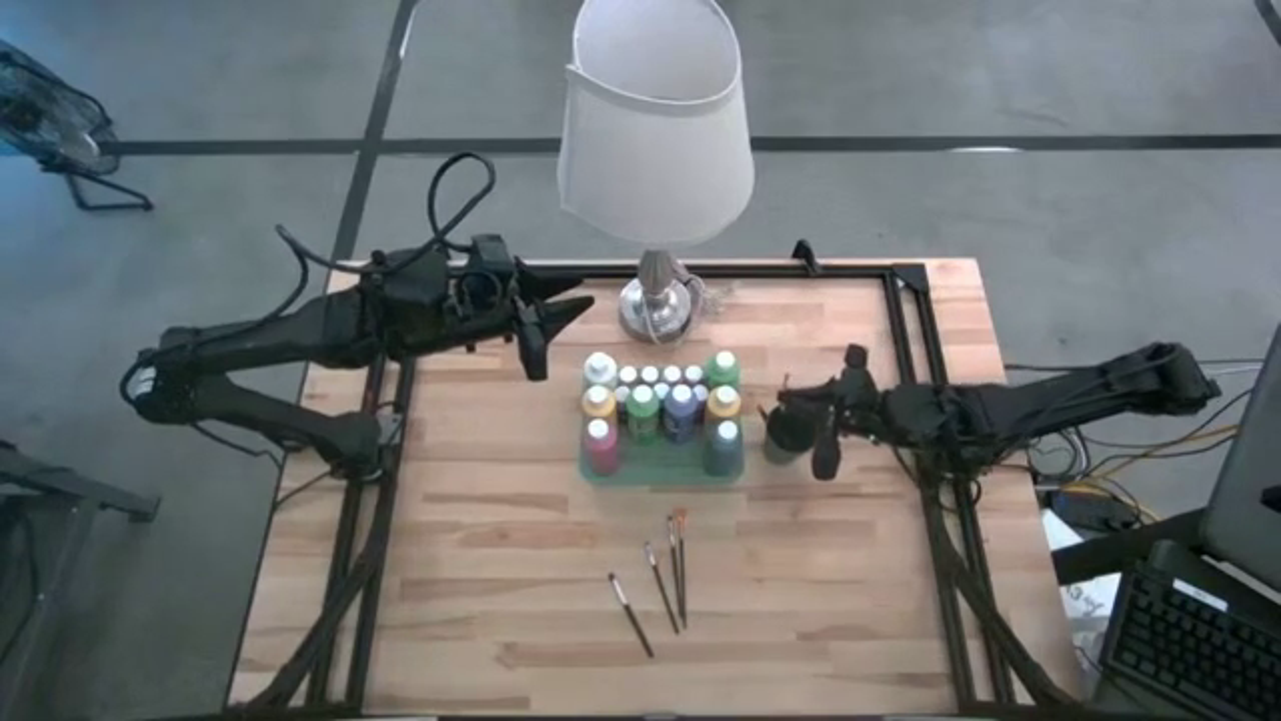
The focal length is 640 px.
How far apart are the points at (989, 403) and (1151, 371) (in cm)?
17.6
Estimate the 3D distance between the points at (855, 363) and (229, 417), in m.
0.794
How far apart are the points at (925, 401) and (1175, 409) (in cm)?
31.0
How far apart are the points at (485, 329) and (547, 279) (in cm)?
9.6
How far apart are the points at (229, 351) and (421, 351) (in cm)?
18.9
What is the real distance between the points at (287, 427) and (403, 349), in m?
0.296
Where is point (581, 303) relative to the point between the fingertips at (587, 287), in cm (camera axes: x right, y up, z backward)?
-0.5, -2.0, 2.3
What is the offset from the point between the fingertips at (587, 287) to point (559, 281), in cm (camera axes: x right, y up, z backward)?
-3.2, 0.7, -0.3
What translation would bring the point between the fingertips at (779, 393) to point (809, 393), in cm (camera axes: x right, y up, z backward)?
3.6, 0.1, 2.5
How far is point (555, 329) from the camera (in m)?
0.690
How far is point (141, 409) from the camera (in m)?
0.698
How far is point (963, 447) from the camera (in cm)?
77.1
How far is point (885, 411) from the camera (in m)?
0.816
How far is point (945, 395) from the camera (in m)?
0.733
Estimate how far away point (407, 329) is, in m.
0.608
